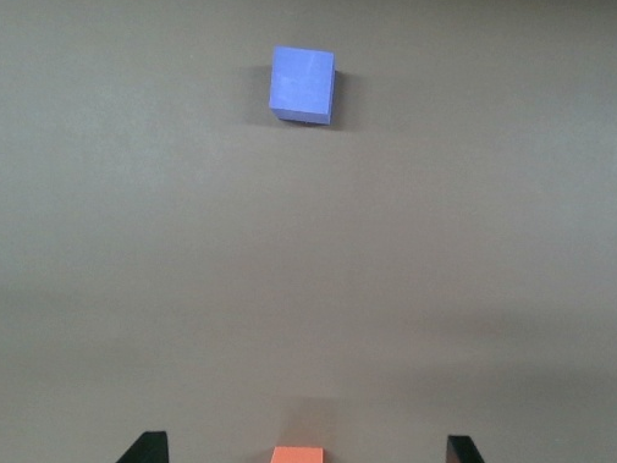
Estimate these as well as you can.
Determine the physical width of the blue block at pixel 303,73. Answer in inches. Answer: 2.4 in.
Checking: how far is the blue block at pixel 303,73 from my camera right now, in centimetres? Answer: 46.5 cm.
